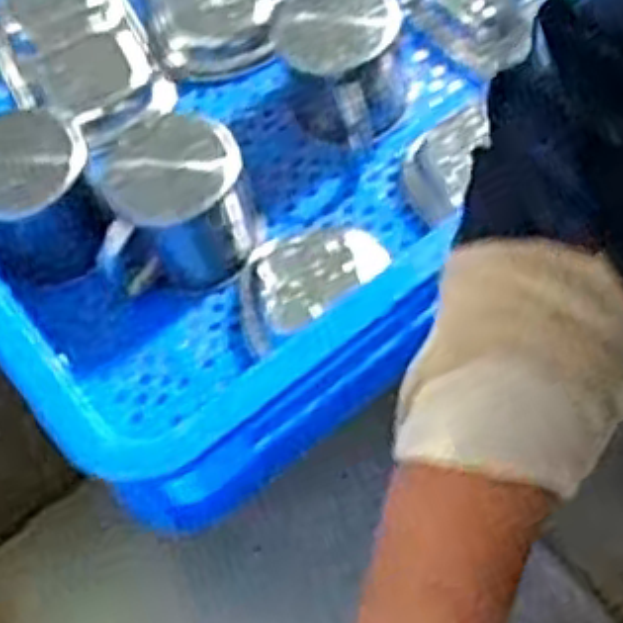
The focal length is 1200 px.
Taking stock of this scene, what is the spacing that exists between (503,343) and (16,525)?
70.7 centimetres

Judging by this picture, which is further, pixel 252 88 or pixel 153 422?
pixel 252 88

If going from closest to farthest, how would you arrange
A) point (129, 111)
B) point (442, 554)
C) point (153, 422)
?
point (442, 554) → point (153, 422) → point (129, 111)

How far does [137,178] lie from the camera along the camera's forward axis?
586 mm

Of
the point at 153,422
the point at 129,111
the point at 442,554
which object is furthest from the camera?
the point at 129,111

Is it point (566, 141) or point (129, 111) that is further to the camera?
point (129, 111)

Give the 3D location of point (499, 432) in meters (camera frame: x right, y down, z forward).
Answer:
(0.060, 0.038, 0.381)

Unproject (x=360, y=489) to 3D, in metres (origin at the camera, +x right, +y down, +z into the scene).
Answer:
(0.041, 0.147, 1.009)

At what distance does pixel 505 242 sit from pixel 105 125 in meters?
0.34

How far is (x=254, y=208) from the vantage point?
65.7 centimetres

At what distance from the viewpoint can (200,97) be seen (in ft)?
2.26

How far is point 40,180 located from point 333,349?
0.19 m

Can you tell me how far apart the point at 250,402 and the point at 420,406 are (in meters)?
0.14

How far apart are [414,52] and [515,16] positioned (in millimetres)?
61

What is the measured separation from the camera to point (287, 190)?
2.182 ft

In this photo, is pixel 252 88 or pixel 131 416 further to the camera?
pixel 252 88

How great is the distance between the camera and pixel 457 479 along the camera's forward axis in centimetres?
37.9

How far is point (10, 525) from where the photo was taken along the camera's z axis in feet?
3.30

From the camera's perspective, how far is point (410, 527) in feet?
1.26

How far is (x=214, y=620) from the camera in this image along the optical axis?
98.0cm

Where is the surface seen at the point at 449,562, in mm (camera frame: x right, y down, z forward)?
(43, 77, 372)

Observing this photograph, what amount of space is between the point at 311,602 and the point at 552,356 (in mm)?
642

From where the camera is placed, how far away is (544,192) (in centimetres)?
40.7
